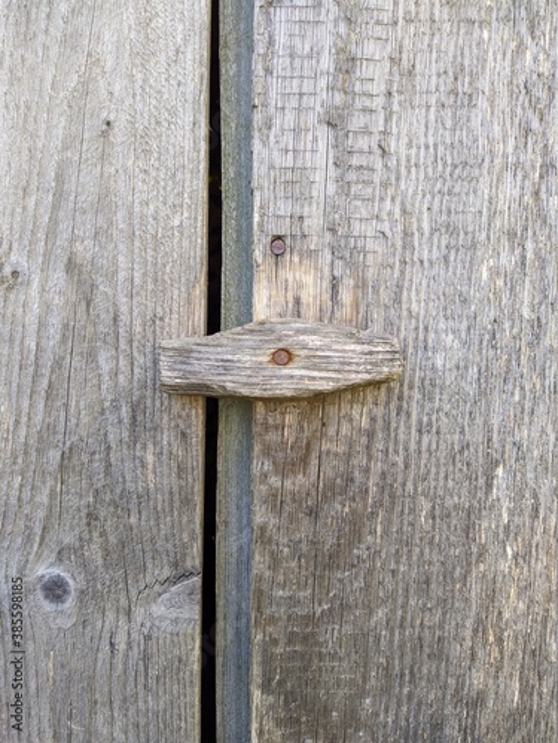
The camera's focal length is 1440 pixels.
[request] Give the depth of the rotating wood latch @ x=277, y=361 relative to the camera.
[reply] Approx. 69.5 centimeters
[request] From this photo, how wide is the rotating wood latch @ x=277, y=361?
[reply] Approx. 3.7 centimeters
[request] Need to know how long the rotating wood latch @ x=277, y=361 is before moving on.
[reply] Approx. 11.5 centimeters
